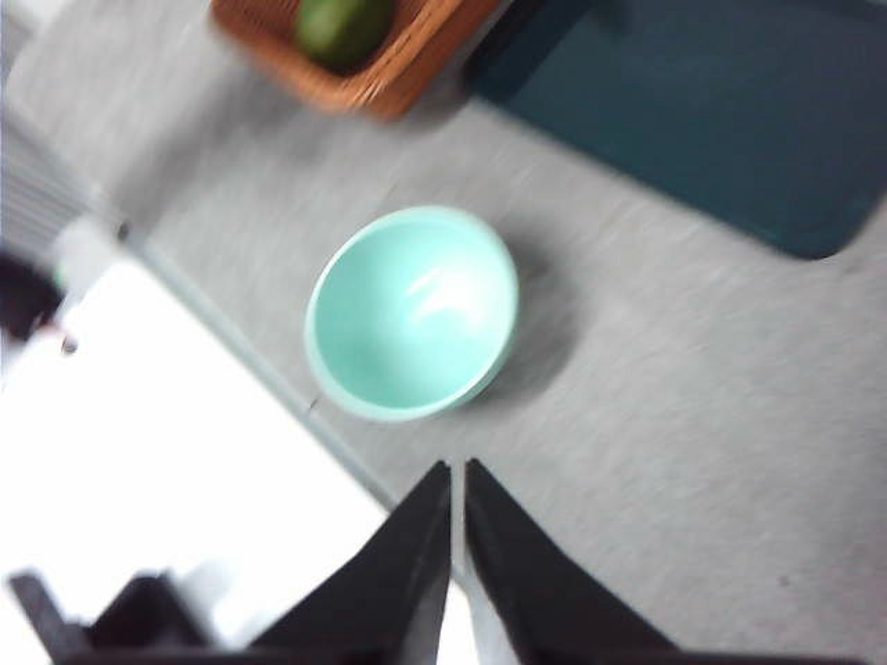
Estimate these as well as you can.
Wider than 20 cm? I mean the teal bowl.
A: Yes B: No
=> B: No
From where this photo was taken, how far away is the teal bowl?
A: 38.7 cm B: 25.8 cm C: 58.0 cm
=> A: 38.7 cm
